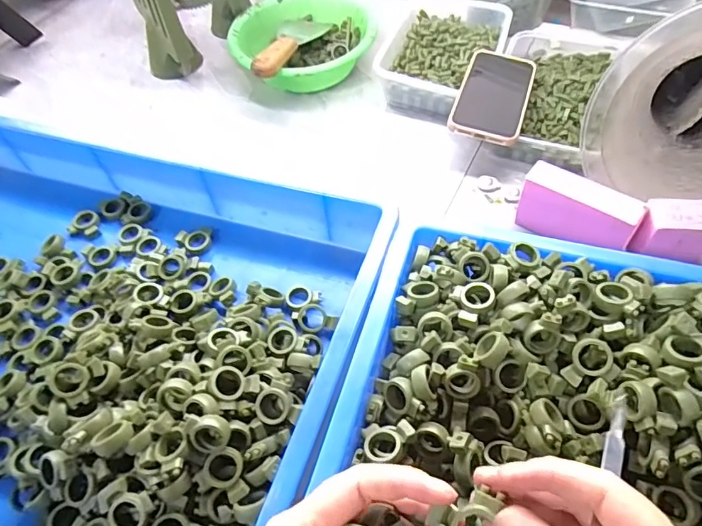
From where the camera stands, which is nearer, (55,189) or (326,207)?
(326,207)

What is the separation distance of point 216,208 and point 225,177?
50 mm

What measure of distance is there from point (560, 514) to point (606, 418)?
13.1cm

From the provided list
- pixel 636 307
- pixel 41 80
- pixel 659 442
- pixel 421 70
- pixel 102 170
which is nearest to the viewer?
pixel 659 442

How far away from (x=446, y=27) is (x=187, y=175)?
420 millimetres

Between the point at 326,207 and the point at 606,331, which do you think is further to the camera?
the point at 326,207

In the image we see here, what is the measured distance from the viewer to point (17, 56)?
30.71 inches

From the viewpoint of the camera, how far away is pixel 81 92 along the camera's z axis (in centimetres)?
72.3

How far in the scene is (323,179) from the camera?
2.153 feet

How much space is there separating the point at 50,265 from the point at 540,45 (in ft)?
2.328

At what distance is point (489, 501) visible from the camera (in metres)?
0.232

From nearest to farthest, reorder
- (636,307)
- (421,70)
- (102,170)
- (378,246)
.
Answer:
(636,307) → (378,246) → (102,170) → (421,70)

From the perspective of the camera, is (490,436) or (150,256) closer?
(490,436)

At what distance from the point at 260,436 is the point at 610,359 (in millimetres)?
263

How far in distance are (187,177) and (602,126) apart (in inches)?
16.80

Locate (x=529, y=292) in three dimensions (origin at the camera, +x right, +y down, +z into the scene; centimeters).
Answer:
(14.3, 2.4, 38.8)

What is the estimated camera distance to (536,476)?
0.225m

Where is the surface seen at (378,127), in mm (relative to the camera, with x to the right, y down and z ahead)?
(38, -182, 659)

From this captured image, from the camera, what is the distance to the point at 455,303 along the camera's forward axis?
0.387 metres

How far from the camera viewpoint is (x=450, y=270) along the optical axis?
393 millimetres

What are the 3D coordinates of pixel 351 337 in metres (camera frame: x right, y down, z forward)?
(0.001, 0.058, 0.381)

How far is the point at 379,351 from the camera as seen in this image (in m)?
0.379

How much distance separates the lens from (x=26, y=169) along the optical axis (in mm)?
619
